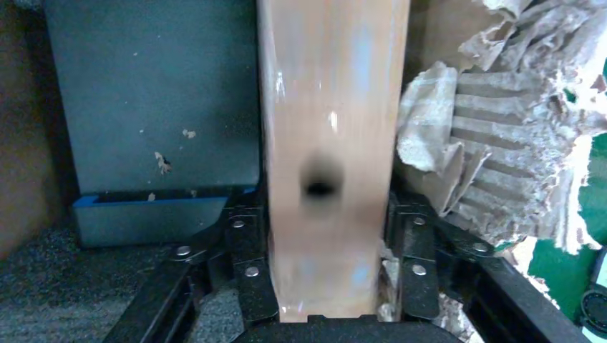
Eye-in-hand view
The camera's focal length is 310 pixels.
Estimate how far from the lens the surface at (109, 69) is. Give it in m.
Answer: 0.240
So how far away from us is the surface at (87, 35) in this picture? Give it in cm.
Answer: 23.1
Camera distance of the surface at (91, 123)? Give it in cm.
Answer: 25.0
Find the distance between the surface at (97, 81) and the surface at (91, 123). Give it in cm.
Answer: 3.4
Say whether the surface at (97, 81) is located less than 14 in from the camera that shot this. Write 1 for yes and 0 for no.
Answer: 1
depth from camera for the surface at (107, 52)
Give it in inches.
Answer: 9.3
